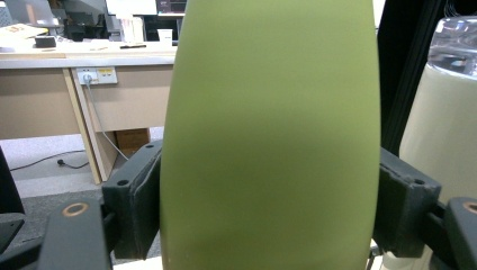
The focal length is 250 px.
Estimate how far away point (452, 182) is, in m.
0.091
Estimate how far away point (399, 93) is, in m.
1.274
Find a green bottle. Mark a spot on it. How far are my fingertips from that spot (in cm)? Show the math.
Where the fingertips would meet: pixel (259, 151), depth ~ 11.4 cm
Green bottle: pixel (270, 140), depth ~ 5.9 cm
Forward = object depth - fingertip depth = 5.9 - 11.4 = -5.5 cm
Right of the fingertips ~ -0.2 cm
Down from the fingertips ~ -0.6 cm
Distance = sqrt(forward**2 + right**2 + down**2) = sqrt((-5.5)**2 + (-0.2)**2 + (-0.6)**2) = 5.5 cm
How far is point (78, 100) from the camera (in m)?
1.226
